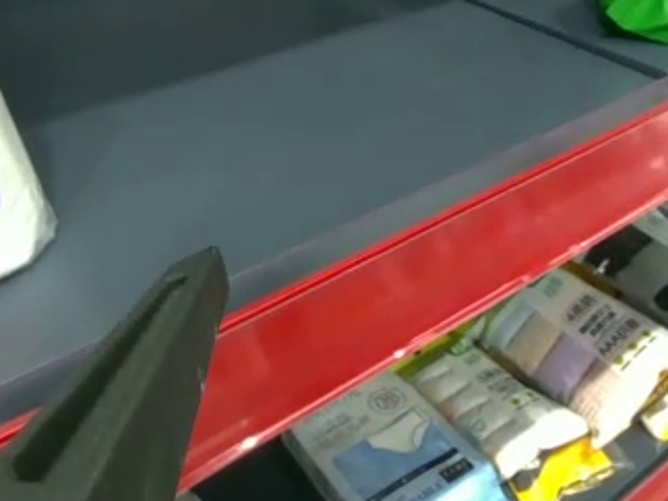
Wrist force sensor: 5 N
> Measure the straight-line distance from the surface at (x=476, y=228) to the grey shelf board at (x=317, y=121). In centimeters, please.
I'd say 8.6 cm.
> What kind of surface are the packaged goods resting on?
A dark grey shelf
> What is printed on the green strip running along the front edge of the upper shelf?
The strip is red, and nothing is printed on it.
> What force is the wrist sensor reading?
The wrist force sensor reads 5 N.
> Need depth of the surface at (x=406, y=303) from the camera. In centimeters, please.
About 23.2 cm from the camera.
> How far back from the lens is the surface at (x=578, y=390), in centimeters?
The depth is 61.6 cm.
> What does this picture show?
A close-up of store-style shelving with a mostly empty grey upper shelf, a red front edge, and packaged goods on the level below, with a dark gripper finger at the lower left.
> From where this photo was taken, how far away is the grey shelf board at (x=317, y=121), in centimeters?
Maybe 28.8 cm.
